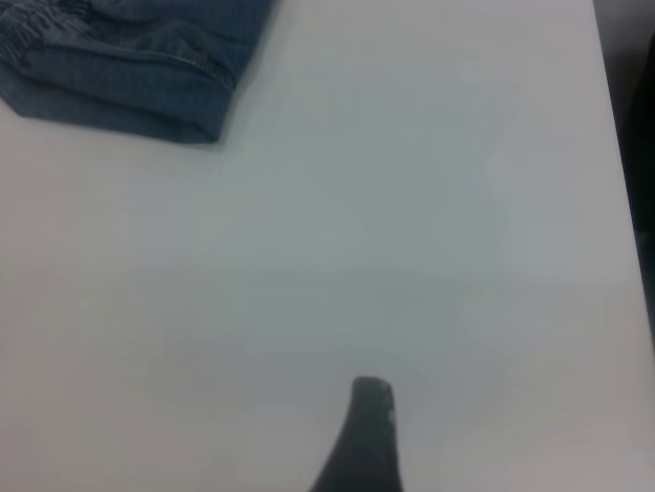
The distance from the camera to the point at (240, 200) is 506 mm.
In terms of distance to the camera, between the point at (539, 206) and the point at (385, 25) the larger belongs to the point at (385, 25).
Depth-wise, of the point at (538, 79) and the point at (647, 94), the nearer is the point at (538, 79).
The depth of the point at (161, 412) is 416 mm.
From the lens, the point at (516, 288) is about 465 mm away.
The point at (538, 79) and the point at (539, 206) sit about 143 mm from each other.
